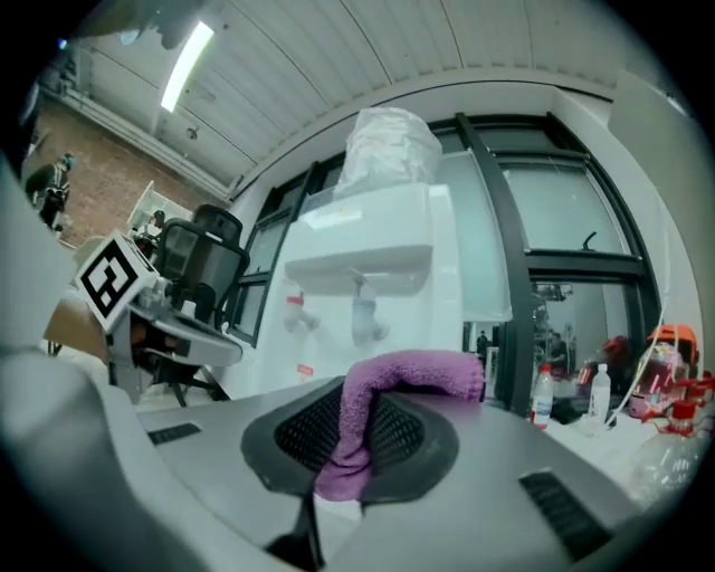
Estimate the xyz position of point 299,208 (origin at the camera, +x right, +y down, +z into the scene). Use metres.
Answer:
(-0.595, -0.858, 1.578)

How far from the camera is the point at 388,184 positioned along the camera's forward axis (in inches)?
11.59

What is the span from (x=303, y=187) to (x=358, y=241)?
1.873 meters

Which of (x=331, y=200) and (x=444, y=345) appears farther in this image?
(x=331, y=200)

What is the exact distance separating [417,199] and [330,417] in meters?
0.232

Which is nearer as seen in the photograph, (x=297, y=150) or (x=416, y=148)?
(x=416, y=148)

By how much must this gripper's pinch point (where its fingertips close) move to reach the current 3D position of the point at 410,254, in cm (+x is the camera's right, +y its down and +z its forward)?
(6.6, -9.6, 7.6)

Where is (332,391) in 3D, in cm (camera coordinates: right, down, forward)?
(-1.5, 5.7, 8.8)

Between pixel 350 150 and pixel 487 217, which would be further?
pixel 487 217

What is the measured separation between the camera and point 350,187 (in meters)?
0.321

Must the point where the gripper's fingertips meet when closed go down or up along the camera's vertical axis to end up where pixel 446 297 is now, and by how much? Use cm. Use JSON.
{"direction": "up", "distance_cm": 4.8}

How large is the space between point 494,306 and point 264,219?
7.872 ft

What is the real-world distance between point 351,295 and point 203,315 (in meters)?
0.988

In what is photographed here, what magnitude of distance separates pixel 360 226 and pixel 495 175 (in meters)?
1.096

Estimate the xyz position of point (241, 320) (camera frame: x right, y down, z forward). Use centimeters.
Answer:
(-137.2, 33.0, 175.7)

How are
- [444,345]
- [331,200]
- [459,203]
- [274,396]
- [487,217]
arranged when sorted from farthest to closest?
[331,200], [459,203], [487,217], [444,345], [274,396]

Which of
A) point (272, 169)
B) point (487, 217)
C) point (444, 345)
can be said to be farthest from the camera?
point (272, 169)

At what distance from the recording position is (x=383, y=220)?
20.0 centimetres

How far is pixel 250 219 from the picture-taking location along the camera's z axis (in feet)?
6.424

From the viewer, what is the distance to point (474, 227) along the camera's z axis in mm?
783

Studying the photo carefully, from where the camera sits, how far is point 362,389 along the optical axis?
0.083 metres

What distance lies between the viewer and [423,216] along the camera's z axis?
0.582ft

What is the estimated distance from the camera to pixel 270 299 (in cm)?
27.4

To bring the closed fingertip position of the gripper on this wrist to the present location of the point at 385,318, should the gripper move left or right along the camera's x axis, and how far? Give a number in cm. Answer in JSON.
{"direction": "right", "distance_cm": 4.0}

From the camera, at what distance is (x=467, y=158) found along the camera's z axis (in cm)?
90.5

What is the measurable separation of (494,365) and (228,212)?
1522mm

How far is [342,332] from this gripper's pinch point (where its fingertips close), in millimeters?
118
